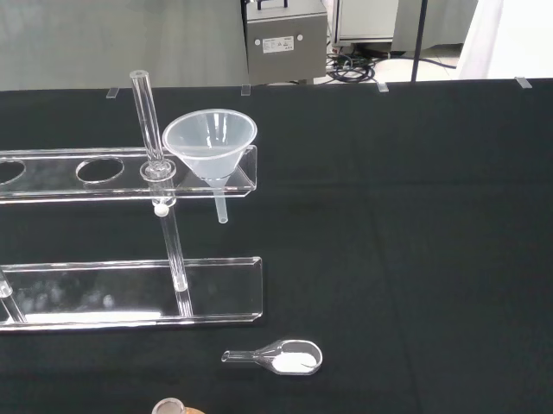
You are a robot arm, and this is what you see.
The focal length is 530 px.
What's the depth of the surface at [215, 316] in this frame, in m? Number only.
0.615
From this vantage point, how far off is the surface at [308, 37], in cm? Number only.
168.9
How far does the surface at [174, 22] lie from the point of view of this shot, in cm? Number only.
170.1
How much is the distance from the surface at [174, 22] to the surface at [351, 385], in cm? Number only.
145.1
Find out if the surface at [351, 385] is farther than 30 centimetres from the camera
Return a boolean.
true
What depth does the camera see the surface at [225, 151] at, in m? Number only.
0.518
